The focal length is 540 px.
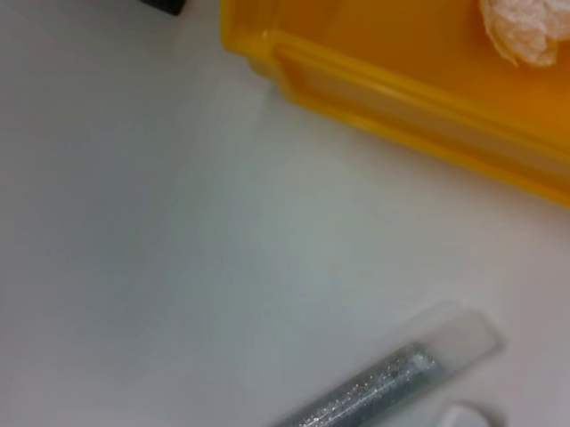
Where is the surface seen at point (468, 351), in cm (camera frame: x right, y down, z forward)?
(6.1, 4.8, 18.8)

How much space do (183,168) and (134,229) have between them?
0.03m

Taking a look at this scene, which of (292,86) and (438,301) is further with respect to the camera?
(438,301)

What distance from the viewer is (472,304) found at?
190 millimetres

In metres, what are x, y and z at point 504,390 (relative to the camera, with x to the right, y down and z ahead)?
(0.073, 0.060, 0.186)

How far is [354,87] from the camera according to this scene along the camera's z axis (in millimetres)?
147

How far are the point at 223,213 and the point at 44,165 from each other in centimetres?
7.2

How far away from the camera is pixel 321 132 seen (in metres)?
0.20

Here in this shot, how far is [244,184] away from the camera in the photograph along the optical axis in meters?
0.20

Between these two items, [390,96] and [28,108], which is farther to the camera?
[28,108]

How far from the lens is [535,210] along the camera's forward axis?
19.2 centimetres

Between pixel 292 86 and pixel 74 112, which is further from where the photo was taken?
pixel 74 112

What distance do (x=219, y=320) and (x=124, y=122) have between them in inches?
3.31

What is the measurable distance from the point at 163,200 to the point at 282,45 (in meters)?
0.09

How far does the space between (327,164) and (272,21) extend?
0.07 metres

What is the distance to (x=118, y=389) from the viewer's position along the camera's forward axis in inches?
7.78

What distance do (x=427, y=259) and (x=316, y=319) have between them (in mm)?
45

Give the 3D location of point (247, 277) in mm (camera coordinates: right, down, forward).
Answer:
(-16, 23, 198)

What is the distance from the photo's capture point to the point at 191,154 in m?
0.20

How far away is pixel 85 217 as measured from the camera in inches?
8.09

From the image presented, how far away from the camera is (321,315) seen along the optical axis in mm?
194
